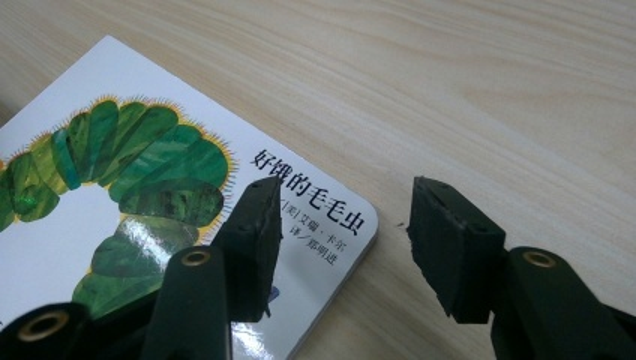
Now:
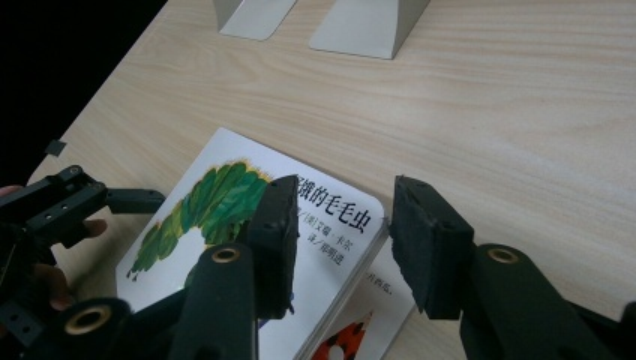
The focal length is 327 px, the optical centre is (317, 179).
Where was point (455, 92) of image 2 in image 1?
[415, 37]
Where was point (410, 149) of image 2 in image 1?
[358, 89]
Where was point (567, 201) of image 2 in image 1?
[516, 167]
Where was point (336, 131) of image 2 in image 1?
[272, 55]
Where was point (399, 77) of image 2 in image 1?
[356, 9]
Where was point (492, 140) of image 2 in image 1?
[449, 93]
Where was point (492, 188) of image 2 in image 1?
[443, 144]
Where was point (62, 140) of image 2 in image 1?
out of view
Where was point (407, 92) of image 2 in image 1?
[362, 27]
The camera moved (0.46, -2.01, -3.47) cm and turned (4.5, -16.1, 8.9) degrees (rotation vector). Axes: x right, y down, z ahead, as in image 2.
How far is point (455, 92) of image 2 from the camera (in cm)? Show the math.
In image 1: (415, 37)
Lens distortion: small
Without the rotation = (415, 37) rotated by (-4.5, 16.1, -8.9) degrees = (496, 29)
Disparity in y = 29 - 92 = -63 px
Pixels from centre = 29 - 179 = -150 px
Depth = (focal length * move down - pixels from centre * move ahead) / disparity = (327 * (-2.01) - (-150) * (-3.47)) / (-63) = (-657.27 - 520.5) / (-63) = -1177.77 / (-63) = 18.7 cm
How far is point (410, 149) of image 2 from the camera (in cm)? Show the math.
In image 1: (358, 89)
Lens distortion: small
Without the rotation = (358, 89) rotated by (-4.5, 16.1, -8.9) degrees = (441, 98)
Disparity in y = 98 - 149 = -51 px
Pixels from centre = 98 - 179 = -81 px
Depth = (focal length * move down - pixels from centre * move ahead) / disparity = (327 * (-2.01) - (-81) * (-3.47)) / (-51) = (-657.27 - 281.07) / (-51) = -938.34 / (-51) = 18.4 cm
